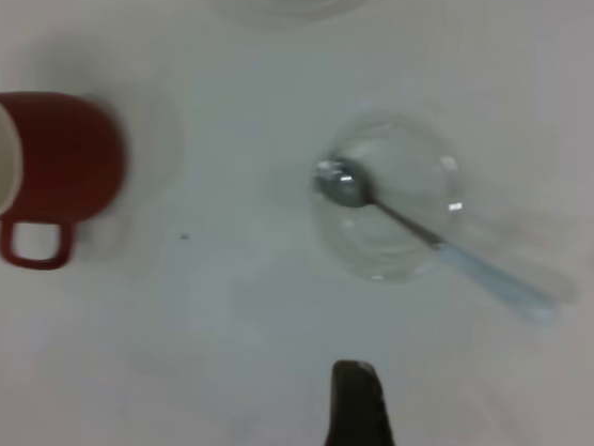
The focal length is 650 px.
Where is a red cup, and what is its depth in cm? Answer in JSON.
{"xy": [36, 158], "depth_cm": 40.1}
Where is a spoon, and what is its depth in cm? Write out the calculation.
Pixel: (343, 181)
Edges: (318, 165), (555, 309)
Apparent size = sqrt((555 - 318)^2 + (309 - 165)^2) = 277 px
True size ≈ 14.6 cm
Distance = focal length * true size / apparent size = 650 * 14.6 / 277 = 34.3 cm
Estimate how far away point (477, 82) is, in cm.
33.0
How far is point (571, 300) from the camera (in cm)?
31.1
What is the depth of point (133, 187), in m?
0.468
